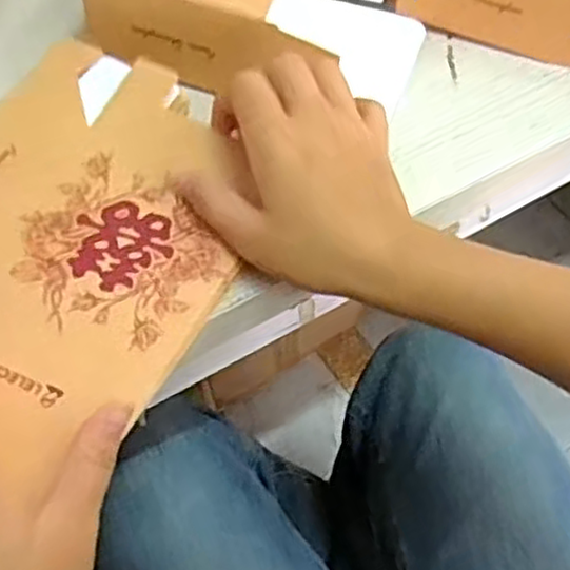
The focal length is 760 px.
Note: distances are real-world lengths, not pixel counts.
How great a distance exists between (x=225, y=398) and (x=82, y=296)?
0.77 m

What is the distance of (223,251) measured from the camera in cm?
35.3

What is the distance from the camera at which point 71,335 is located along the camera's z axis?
1.103ft

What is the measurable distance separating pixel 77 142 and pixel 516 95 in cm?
24.3

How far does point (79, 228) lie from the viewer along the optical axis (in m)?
0.36

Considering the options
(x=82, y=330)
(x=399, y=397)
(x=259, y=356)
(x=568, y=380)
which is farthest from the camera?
(x=259, y=356)

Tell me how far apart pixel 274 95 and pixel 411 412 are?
0.964ft

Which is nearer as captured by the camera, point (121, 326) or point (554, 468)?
point (121, 326)

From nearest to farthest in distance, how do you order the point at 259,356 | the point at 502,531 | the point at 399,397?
1. the point at 502,531
2. the point at 399,397
3. the point at 259,356

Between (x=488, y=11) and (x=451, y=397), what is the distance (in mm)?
262

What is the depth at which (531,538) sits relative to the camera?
1.508 feet

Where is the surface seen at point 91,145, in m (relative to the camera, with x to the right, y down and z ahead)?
(-0.092, -0.066, 0.389)

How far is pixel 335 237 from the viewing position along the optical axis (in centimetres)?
32.0

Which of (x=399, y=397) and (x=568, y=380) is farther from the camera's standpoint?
(x=399, y=397)

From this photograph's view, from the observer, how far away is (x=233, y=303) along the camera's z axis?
356 mm

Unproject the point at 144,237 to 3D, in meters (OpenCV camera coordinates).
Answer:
(-0.063, -0.021, 0.361)

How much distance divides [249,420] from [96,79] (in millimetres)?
757

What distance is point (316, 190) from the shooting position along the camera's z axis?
0.32 m

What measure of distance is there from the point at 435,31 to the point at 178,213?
209 mm

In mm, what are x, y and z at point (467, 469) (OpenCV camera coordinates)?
(126, 129, 511)

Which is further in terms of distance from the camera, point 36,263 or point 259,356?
point 259,356

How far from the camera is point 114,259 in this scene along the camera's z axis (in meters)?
0.35

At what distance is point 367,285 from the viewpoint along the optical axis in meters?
0.32
